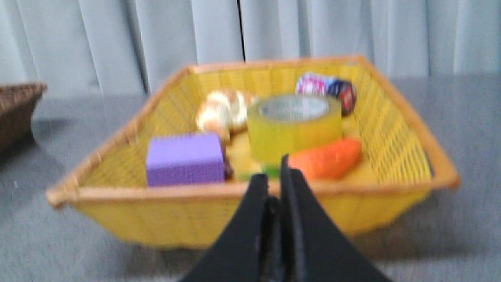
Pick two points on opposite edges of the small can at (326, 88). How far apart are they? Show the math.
True span ≈ 8.8 cm
Opposite edges: (301, 76), (355, 102)
Span in pixels = √((355 - 301)² + (102 - 76)²) = 60 px
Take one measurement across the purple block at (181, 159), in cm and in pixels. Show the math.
True span ≈ 6.0 cm
Opposite edges: (147, 162), (223, 157)
Span in pixels = √((223 - 147)² + (162 - 157)²) = 76 px
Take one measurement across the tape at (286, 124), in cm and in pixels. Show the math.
True span ≈ 10.4 cm
Opposite edges: (248, 134), (341, 121)
Span in pixels = √((341 - 248)² + (134 - 121)²) = 94 px
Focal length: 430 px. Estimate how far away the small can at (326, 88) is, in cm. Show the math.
Depth = focal length · true span / span in pixels = 430 · 8.8 / 60 = 63.1 cm
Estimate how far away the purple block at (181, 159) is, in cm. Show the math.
Depth = focal length · true span / span in pixels = 430 · 6.0 / 76 = 33.9 cm
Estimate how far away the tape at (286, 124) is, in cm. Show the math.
Depth = focal length · true span / span in pixels = 430 · 10.4 / 94 = 47.6 cm
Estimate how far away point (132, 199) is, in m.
0.296
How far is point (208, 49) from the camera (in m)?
0.794
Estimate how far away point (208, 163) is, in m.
0.341
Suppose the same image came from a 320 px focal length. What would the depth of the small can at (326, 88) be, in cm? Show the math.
Depth = focal length · true span / span in pixels = 320 · 8.8 / 60 = 46.9 cm
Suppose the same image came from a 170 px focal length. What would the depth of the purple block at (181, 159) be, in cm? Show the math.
Depth = focal length · true span / span in pixels = 170 · 6.0 / 76 = 13.4 cm
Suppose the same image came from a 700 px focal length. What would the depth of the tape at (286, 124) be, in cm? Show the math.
Depth = focal length · true span / span in pixels = 700 · 10.4 / 94 = 77.4 cm
